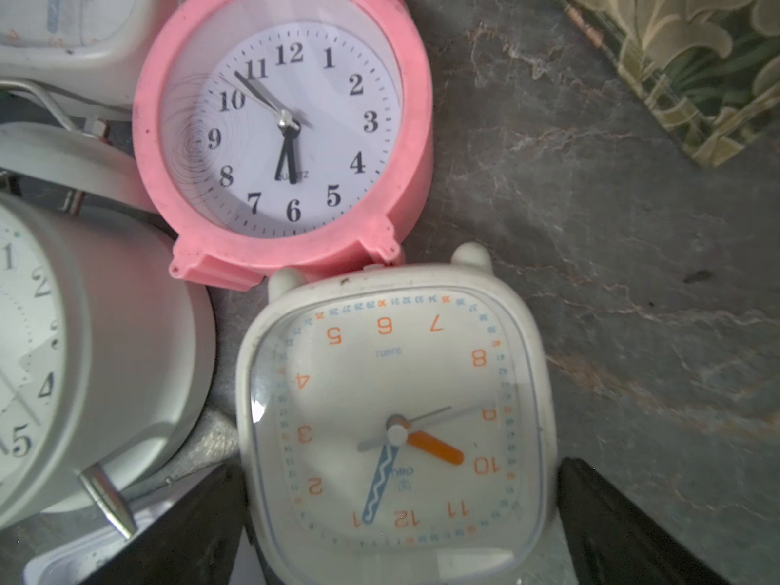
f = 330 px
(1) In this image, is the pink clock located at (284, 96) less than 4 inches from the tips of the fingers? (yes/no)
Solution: no
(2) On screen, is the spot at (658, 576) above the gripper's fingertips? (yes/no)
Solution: no
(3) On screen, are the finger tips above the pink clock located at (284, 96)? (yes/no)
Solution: no
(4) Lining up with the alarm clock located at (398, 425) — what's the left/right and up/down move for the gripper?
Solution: left by 0.0 inches; up by 0.6 inches
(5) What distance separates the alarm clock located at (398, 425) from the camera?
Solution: 3.6 inches
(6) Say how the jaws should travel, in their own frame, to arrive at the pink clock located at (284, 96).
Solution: left by 1.8 inches; up by 3.7 inches; forward by 3.1 inches
